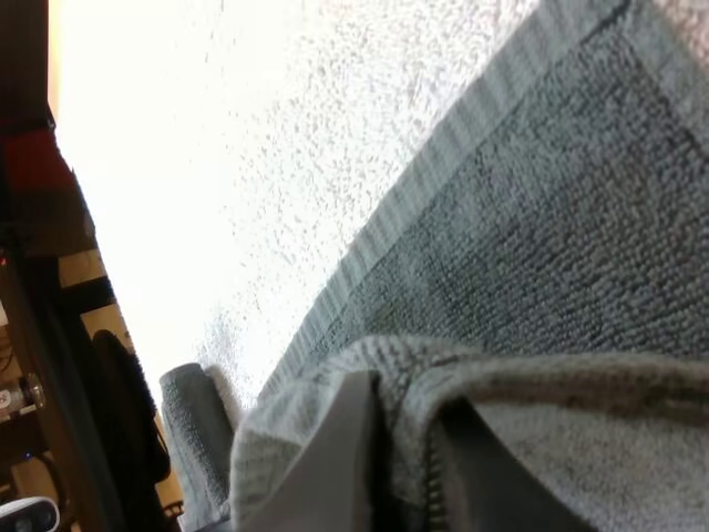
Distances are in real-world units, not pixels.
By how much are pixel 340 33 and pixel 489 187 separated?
78 millimetres

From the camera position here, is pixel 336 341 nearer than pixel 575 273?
No

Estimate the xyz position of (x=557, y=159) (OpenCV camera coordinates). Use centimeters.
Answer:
(4.6, -2.8, 16.1)

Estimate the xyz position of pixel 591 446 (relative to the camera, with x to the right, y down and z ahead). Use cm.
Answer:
(5.6, 4.1, 16.5)

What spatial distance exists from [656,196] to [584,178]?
18mm

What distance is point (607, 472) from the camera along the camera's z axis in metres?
0.17

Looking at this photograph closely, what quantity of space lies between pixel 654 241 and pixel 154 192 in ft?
1.16

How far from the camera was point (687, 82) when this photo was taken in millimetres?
130

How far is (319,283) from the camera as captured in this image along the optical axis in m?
0.28

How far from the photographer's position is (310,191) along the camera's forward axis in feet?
0.87

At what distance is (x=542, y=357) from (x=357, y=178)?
0.10m

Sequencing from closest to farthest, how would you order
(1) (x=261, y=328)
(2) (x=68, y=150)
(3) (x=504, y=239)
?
(3) (x=504, y=239)
(1) (x=261, y=328)
(2) (x=68, y=150)

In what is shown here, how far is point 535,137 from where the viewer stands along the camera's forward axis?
0.17m

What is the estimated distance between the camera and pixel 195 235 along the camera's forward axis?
1.301 ft

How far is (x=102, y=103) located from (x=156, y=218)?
0.10m

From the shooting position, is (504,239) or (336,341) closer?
(504,239)

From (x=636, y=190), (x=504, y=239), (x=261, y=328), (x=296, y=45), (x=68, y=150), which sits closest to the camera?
(x=636, y=190)

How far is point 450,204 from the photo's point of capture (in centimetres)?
19.8

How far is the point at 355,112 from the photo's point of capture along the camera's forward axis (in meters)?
0.23

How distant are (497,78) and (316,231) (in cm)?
11.9

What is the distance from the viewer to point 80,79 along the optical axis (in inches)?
19.92

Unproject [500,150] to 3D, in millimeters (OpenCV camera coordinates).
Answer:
(36, -33, 176)

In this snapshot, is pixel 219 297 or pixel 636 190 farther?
pixel 219 297
